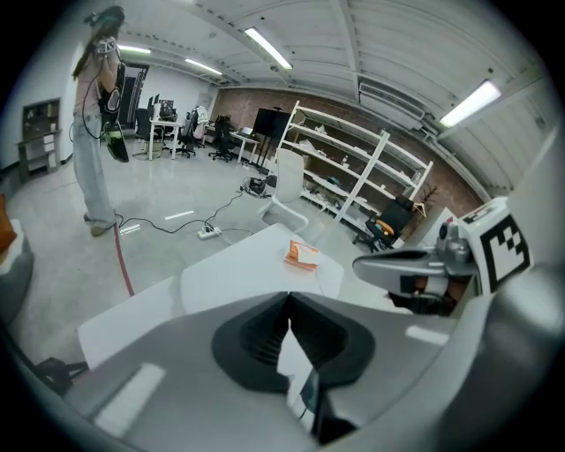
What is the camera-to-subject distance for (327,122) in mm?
2539

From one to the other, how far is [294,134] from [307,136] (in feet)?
1.20

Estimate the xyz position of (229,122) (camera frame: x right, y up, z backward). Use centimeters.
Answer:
(-158.9, 290.3, -301.0)

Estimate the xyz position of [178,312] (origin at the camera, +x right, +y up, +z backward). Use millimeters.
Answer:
(-292, -234, -263)

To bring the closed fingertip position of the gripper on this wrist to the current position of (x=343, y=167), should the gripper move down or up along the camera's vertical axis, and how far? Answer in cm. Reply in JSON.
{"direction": "up", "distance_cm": 117.2}

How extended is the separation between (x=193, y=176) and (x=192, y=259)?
1.69m

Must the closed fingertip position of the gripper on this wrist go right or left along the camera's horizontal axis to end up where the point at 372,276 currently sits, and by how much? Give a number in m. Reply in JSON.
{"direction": "right", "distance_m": 0.092}

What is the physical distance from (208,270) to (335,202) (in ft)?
9.78

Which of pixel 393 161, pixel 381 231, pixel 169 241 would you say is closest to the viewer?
pixel 169 241

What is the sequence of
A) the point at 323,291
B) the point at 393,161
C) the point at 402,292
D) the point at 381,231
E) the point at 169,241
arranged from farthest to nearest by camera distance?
the point at 393,161
the point at 381,231
the point at 169,241
the point at 323,291
the point at 402,292

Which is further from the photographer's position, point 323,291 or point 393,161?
point 393,161

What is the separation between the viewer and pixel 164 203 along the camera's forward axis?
3.641 ft

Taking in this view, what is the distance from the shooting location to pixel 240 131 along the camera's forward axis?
3639 mm

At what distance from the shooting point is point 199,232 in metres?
1.01

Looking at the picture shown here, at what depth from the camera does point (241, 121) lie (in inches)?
146.12

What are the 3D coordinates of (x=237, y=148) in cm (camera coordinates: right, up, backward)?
(-160.2, 253.1, -387.6)

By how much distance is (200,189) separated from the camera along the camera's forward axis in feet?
5.29

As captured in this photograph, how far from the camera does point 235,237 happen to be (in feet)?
3.88

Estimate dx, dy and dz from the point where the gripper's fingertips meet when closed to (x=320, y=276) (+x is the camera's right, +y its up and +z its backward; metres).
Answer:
(0.149, -0.189, -0.487)

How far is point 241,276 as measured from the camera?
44.6 centimetres

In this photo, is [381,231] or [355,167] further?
[355,167]

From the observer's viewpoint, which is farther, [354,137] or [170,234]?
[354,137]

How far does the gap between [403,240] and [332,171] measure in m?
2.40

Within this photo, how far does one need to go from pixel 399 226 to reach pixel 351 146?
2.02 m

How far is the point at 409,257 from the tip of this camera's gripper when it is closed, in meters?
0.15

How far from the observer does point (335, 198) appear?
297.9 centimetres

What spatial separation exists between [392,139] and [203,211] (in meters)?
3.78
